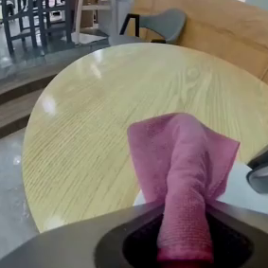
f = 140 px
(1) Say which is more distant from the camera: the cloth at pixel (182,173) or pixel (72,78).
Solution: Pixel (72,78).
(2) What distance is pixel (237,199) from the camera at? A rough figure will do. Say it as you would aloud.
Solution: Eleven centimetres.
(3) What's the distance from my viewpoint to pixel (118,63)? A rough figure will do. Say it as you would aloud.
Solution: Twenty-nine centimetres.
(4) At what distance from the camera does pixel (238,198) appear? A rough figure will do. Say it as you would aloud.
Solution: Eleven centimetres.
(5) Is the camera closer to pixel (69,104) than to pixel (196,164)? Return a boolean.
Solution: False
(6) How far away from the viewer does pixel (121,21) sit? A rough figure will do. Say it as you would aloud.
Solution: One hundred fifty-five centimetres.
